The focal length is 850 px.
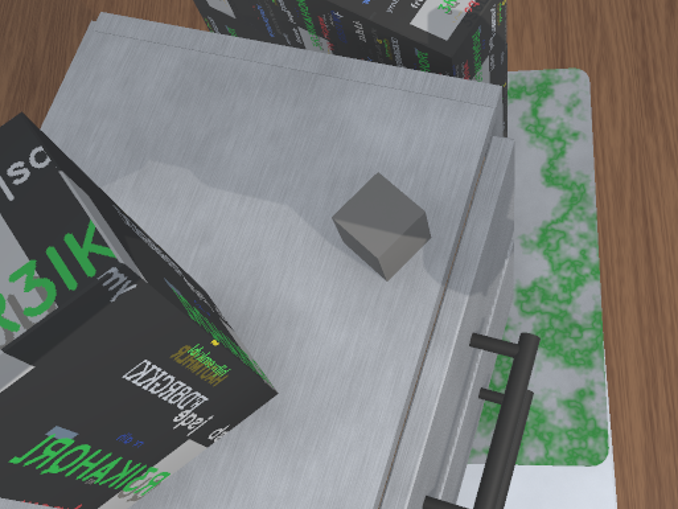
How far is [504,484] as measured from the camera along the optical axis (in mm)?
552

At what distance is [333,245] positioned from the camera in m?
0.413

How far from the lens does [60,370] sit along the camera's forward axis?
10.19 inches

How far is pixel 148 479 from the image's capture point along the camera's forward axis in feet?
1.219

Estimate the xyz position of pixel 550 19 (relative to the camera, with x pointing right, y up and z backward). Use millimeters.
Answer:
(401, 445, -1617)

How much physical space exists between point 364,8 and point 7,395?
11.18 inches

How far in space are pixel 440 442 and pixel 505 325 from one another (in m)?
0.235

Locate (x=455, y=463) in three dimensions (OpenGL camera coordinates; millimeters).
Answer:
(74, -133, -536)

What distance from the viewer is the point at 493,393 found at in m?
0.576

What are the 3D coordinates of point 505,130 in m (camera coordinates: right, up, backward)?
(0.114, 0.085, -0.580)

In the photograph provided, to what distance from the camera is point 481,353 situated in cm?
53.2

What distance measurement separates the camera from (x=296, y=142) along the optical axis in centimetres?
43.8

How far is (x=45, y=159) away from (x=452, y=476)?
370mm

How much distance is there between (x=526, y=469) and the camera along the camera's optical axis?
0.628 m

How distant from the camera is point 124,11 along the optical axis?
71.49 inches
